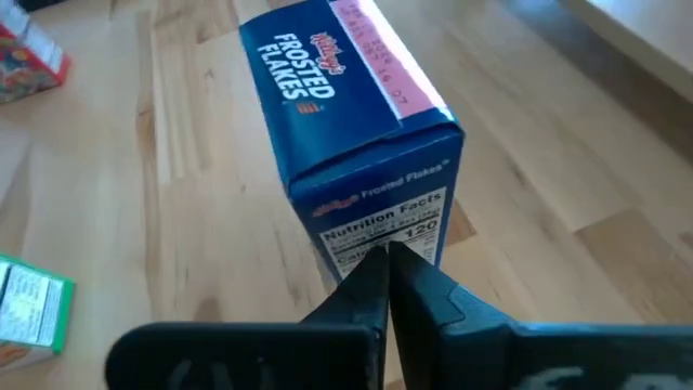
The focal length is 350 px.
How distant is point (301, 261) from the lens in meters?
0.20

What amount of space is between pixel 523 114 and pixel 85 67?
389 millimetres

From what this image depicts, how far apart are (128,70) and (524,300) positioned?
1.200 feet

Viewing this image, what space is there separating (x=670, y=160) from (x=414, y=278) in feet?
0.67

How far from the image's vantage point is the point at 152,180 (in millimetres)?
245

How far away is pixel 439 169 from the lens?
0.287 feet

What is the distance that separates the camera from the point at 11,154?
28.2cm

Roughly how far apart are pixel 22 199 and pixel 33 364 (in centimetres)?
13.0

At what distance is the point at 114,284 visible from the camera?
20.6 centimetres

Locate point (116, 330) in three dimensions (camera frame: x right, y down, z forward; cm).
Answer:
(-13.0, 7.4, 19.1)

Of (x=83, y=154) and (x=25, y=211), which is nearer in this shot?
(x=25, y=211)

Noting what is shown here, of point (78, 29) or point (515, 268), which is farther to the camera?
point (78, 29)

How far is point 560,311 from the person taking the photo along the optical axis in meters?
0.16

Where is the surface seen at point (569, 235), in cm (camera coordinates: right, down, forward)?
(11.2, 2.1, 18.1)

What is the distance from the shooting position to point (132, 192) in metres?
0.24

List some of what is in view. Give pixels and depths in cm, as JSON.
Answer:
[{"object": "nutrition panel", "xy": [379, 230], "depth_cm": 10.0}]

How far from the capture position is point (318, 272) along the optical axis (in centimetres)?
19.1

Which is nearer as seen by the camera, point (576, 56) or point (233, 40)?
point (576, 56)
